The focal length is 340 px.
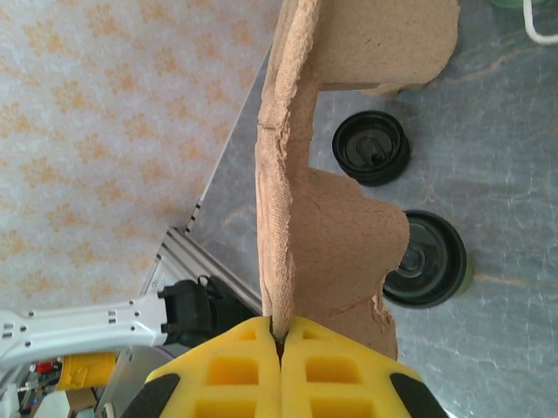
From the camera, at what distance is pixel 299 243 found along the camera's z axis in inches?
3.59

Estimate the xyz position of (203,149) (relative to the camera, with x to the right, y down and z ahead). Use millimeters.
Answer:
(-183, -132, 790)

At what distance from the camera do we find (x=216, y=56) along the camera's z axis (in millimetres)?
734

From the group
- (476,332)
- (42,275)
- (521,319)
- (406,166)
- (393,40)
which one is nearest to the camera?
(393,40)

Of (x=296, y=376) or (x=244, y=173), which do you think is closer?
(x=296, y=376)

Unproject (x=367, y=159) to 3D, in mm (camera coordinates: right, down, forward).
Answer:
(109, -60, 439)

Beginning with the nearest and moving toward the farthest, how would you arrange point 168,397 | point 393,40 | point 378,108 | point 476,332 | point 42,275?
point 168,397, point 393,40, point 476,332, point 378,108, point 42,275

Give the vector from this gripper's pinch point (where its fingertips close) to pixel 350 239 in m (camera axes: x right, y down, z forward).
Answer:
(0.020, -0.025, 0.009)

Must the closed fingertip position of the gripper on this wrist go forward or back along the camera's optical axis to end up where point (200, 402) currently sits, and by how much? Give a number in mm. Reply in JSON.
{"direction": "back", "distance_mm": 36}

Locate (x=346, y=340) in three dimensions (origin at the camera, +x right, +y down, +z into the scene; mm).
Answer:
(14, 30, 76)

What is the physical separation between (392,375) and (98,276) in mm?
794

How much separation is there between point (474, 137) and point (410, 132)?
0.082 metres

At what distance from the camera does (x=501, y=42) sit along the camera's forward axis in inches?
16.19

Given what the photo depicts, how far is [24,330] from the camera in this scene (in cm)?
38.3

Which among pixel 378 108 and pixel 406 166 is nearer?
pixel 406 166

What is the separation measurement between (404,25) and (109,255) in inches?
30.44

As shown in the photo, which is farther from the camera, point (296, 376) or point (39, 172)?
point (39, 172)

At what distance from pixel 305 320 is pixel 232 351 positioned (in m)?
0.022

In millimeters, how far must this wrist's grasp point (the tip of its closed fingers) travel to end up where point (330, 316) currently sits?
26

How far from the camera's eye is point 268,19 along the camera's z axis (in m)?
0.785

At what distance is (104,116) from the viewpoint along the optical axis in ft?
2.073

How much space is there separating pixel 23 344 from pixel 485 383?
0.494 m

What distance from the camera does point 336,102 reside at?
55.9 centimetres

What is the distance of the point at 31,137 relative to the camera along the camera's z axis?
0.572 m

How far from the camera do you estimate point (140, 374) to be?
72.5 centimetres

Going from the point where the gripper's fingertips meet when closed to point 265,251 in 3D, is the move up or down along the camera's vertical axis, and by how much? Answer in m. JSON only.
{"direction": "up", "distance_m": 0.024}
